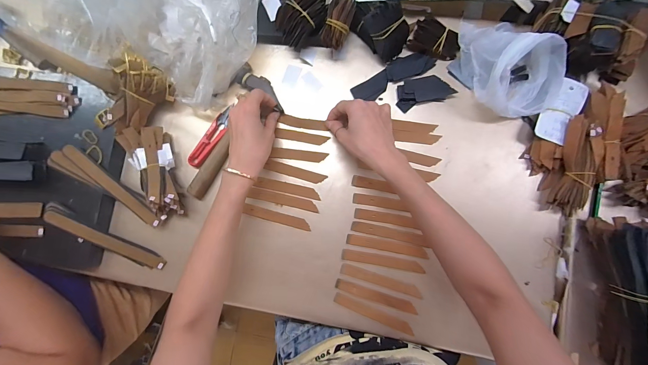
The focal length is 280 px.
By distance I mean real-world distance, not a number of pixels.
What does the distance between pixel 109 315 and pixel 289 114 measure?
50.4 cm

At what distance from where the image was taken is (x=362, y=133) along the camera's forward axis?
370 mm

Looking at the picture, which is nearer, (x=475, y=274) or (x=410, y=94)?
(x=475, y=274)

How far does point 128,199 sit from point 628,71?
79.6 centimetres

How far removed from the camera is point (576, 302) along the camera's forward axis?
41.5 centimetres

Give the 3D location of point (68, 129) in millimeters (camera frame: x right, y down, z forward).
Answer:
(-408, -84, 445)

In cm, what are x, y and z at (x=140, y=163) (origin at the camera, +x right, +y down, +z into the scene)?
(-27.8, -2.9, 42.1)

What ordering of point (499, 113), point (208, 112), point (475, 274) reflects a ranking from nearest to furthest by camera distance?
point (475, 274) → point (499, 113) → point (208, 112)

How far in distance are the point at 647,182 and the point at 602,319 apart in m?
0.21

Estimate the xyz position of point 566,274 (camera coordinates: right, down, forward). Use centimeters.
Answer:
(36.7, 13.9, 42.2)

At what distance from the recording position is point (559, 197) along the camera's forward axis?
1.366 feet

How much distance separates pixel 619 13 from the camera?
396 mm

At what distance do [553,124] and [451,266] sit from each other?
0.28 m

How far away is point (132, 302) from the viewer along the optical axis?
55.2 centimetres

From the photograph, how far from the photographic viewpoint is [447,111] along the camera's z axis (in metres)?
0.45

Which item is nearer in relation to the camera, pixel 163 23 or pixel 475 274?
pixel 475 274

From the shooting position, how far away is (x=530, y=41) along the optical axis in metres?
0.38

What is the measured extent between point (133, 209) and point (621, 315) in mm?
713

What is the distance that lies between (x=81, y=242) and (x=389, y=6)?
585mm

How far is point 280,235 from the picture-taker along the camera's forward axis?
0.44m

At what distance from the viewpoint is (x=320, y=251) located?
0.44 metres

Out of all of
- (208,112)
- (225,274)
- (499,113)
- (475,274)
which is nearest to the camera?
(475,274)
